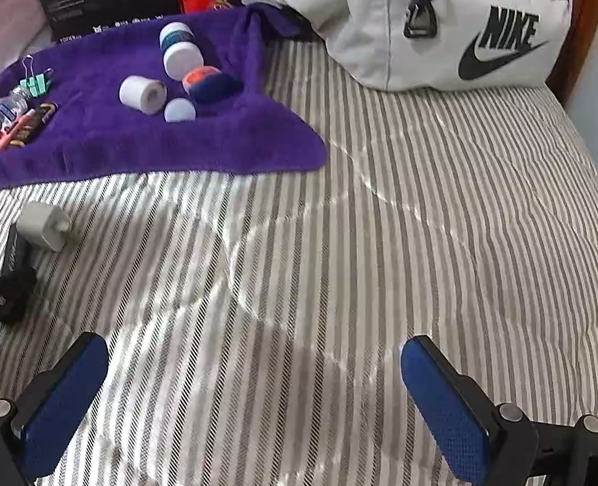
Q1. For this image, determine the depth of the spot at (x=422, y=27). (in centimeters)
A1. 21.5 centimeters.

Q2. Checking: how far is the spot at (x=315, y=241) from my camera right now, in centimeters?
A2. 20.0 centimeters.

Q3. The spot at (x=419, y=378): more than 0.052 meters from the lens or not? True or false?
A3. True.

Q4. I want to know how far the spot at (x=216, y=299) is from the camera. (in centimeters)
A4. 18.0 centimeters.

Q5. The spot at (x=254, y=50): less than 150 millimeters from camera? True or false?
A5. False.

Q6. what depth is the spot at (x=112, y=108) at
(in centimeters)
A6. 26.4 centimeters.

